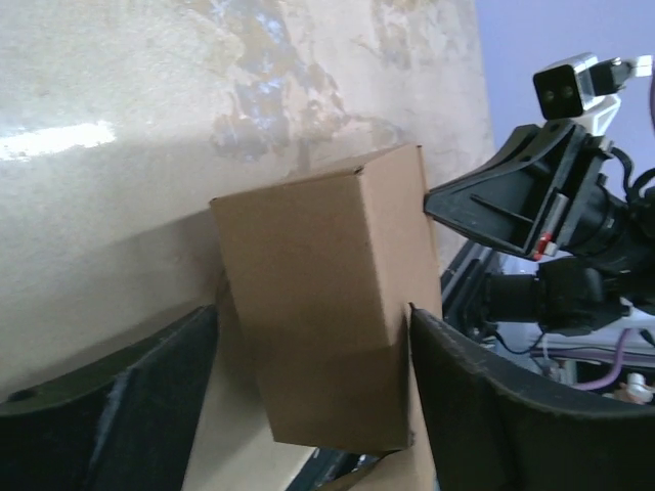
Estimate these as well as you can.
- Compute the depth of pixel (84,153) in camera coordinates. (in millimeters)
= 140
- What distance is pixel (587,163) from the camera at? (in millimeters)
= 260
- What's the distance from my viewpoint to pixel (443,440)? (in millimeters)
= 103
